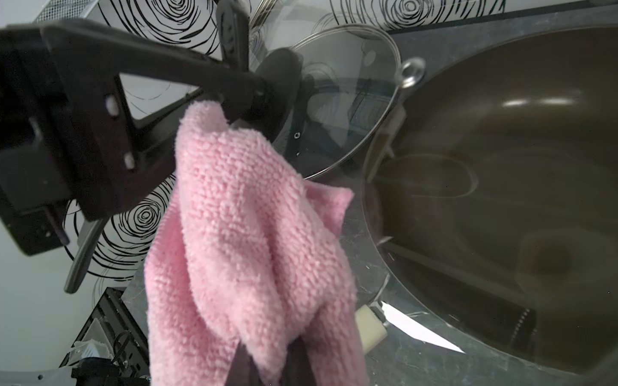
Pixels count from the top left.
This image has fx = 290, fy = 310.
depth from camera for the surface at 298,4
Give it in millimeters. 674 mm.
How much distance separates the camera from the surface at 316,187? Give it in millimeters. 120 mm.
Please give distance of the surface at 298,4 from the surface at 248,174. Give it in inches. 28.2 in.
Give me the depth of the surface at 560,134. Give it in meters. 0.353 m.
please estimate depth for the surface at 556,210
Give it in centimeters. 33.4 cm.
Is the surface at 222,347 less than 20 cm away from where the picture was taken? Yes.
